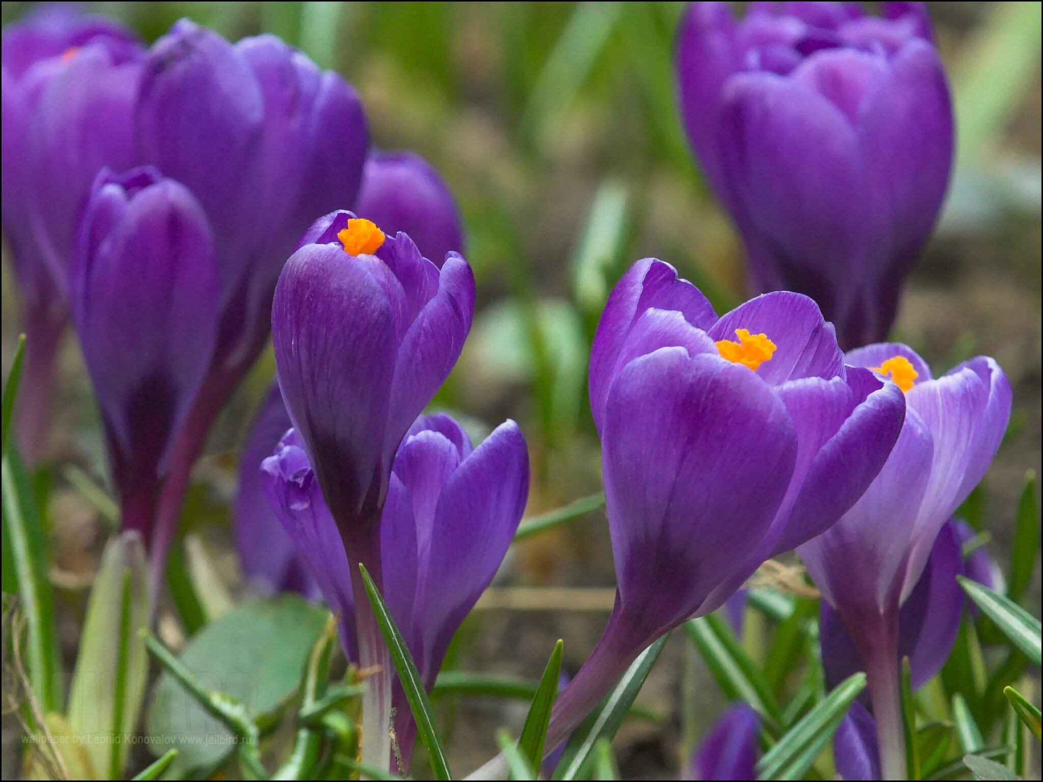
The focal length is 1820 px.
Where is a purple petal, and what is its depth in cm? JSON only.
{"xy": [689, 478], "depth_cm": 27.7}
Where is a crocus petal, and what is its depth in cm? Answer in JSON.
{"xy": [335, 367], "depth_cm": 28.7}
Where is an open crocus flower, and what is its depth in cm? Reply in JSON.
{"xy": [363, 383], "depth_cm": 28.8}
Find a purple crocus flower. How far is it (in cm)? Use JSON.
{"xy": [242, 187], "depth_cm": 37.2}
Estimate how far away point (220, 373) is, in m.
0.40
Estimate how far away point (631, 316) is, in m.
0.29
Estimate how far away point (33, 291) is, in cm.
44.8
